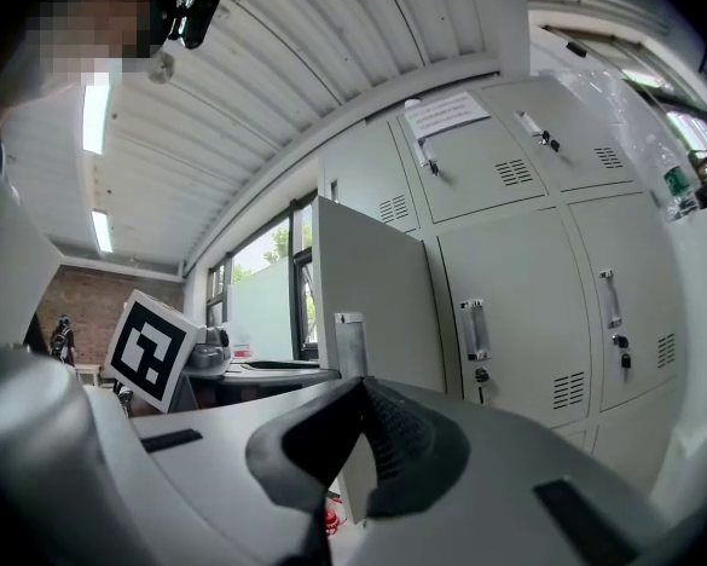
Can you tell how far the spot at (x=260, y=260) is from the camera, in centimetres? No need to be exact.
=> ~215 centimetres
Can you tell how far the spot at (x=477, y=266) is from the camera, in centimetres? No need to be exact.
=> ~30 centimetres
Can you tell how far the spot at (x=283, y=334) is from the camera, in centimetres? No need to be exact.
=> ~170 centimetres
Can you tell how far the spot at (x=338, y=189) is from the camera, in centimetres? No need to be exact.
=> ~53 centimetres
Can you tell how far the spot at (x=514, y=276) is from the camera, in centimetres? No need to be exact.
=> ~26 centimetres
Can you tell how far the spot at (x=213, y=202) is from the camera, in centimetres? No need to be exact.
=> ~196 centimetres
